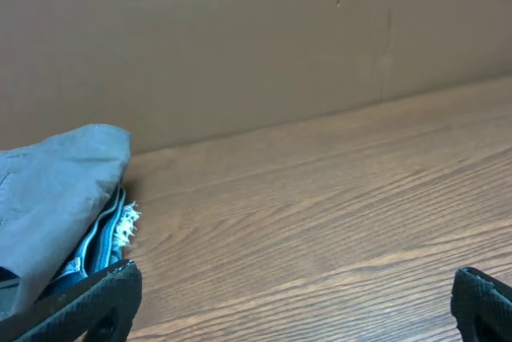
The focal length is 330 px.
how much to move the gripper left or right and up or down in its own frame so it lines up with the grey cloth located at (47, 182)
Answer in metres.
0.285 m left, 0.110 m down
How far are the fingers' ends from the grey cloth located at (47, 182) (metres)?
0.395 m
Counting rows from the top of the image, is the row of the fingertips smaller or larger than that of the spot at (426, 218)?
larger
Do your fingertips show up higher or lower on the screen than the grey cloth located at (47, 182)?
lower
